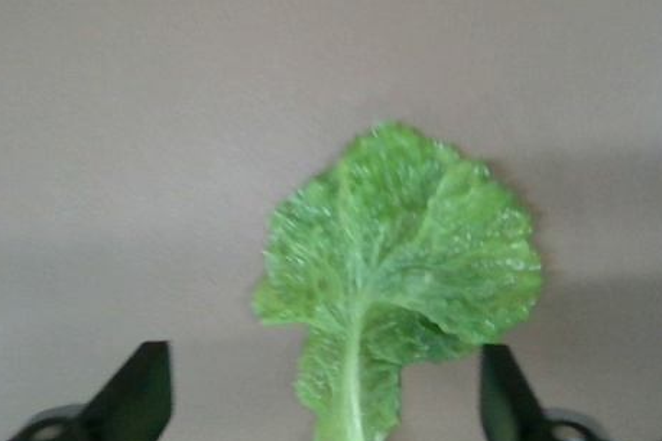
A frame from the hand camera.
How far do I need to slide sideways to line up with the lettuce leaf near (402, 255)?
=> 1.1 in to the right
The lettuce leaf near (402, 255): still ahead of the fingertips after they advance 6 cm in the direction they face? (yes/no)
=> yes
